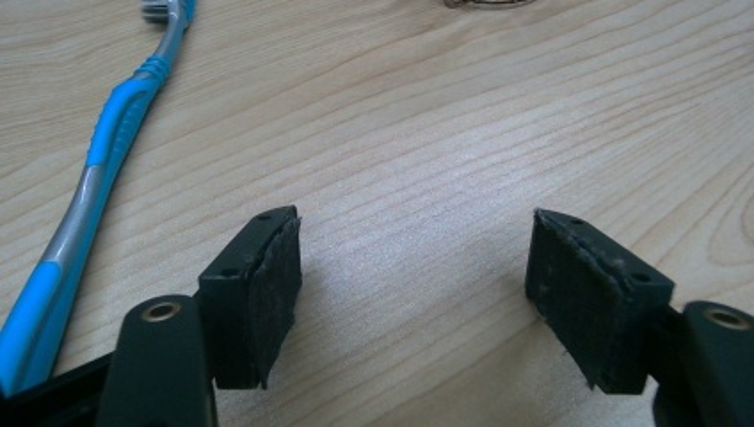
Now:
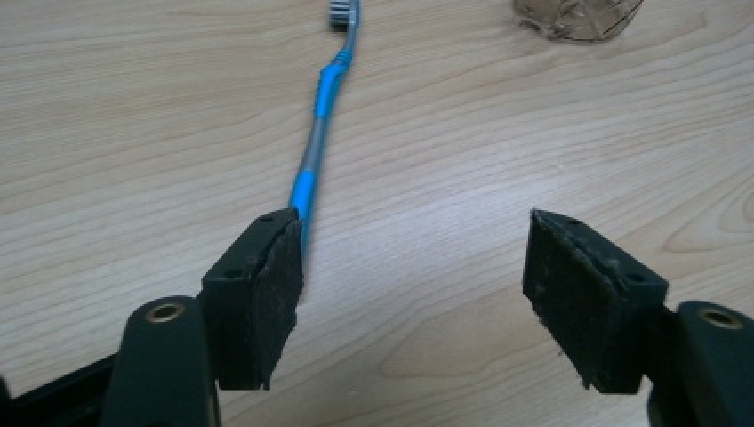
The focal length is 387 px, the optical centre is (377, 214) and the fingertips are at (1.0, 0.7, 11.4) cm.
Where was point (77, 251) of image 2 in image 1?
out of view
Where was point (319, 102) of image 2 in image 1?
[94, 143]
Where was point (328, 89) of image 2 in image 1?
[111, 121]
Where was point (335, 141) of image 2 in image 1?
[130, 196]
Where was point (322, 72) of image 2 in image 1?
[112, 94]
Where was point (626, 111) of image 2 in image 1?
[565, 94]
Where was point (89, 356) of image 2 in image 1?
out of view
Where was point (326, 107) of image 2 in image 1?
[105, 149]
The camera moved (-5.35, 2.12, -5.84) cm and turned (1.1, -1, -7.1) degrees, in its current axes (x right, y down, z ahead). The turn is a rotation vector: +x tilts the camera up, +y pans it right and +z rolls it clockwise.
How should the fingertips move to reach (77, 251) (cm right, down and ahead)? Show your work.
In image 1: out of view, so can't triangulate
Depth ≈ 14.4 cm
Right of the camera = (x − centre x) × depth / focal length = (77 − 377) × 14.4 / 387 = -11.2 cm
Down from the camera = (y − centre y) × depth / focal length = (251 − 214) × 14.4 / 387 = 1.4 cm
Offset = (right, down, depth) − fingertips = (-11.2, 1.4, 14.4) − (1.0, 0.7, 11.4) = (-12.2, 0.7, 3.0) cm
Would closing now pinch that exact spot? no
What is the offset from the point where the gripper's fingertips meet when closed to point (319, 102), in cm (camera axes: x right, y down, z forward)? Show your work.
In image 1: (94, 143)
Lens distortion: small
Without the rotation = (94, 143) rotated by (-1.1, 1, 7.1) degrees = (116, 118)
Parallax in x = 116 − 319 = -203 px
Pixels from centre = 116 − 377 = -261 px
Depth = (focal length × move right − pixels from centre × move ahead) / parallax = (387 × (-5.35) − (-261) × (-5.84)) / (-203) = (-2070.45 − 1524.24) / (-203) = -3594.69 / (-203) = 17.7 cm
Right of the camera = (x − centre x) × depth / focal length = (319 − 377) × 17.7 / 387 = -2.7 cm
Down from the camera = (y − centre y) × depth / focal length = (102 − 214) × 17.7 / 387 = -5.1 cm
Offset = (right, down, depth) − fingertips = (-2.7, -5.1, 17.7) − (1.0, 0.7, 11.4) = (-3.7, -5.8, 6.3) cm
Would closing now pinch that exact spot? no
